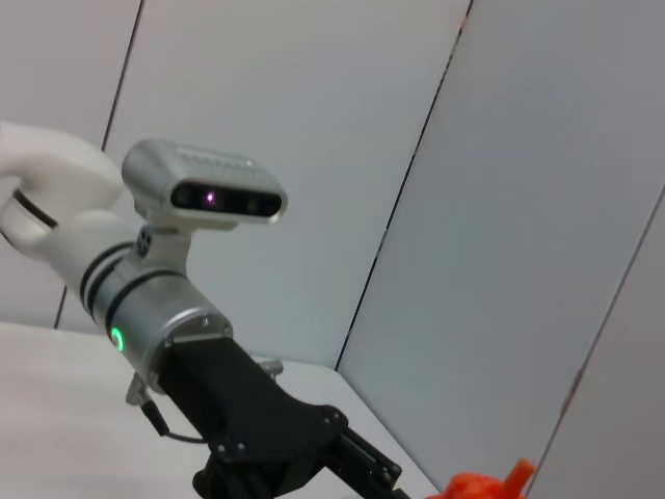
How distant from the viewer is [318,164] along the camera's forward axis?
33.55 inches

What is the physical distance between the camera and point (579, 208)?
0.627 metres

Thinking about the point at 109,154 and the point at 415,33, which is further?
the point at 415,33

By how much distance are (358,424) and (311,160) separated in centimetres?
35.3

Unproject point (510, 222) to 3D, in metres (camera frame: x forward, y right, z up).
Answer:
(0.707, 0.192, 0.031)

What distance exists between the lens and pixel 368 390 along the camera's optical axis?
2.918 feet

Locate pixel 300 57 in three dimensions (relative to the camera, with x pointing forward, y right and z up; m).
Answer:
(0.794, -0.049, 0.243)

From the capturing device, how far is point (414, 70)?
0.855 meters

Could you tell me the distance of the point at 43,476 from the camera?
522 mm

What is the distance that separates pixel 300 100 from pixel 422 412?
423mm

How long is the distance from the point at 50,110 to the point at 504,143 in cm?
52.0

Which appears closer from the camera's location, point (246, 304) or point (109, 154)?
point (109, 154)

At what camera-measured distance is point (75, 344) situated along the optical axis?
0.759 metres

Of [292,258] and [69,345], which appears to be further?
[292,258]

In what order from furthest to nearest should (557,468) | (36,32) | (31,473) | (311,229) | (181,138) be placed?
1. (311,229)
2. (181,138)
3. (36,32)
4. (557,468)
5. (31,473)

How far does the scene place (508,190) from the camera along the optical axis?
2.362ft

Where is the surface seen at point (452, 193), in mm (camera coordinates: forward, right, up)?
(808, 145, 73)

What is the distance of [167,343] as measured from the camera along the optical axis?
37.7 cm

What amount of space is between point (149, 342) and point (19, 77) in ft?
1.519

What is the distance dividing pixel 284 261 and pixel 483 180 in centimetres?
29.7

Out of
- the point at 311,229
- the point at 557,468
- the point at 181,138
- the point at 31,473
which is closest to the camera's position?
the point at 31,473

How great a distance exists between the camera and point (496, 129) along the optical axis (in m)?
0.758

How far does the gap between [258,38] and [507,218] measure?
1.206 ft
